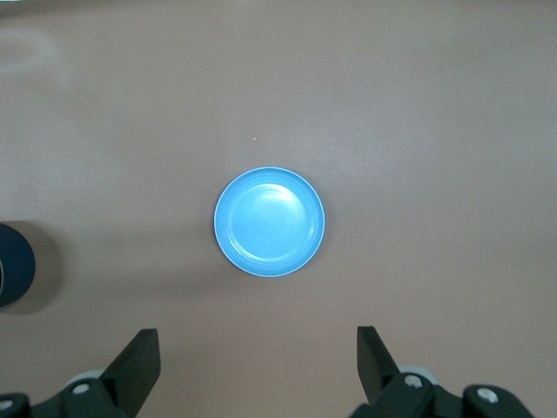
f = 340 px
Query: How much reach is still needed along the approach axis to get level with the plate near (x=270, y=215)?
Result: 45 cm
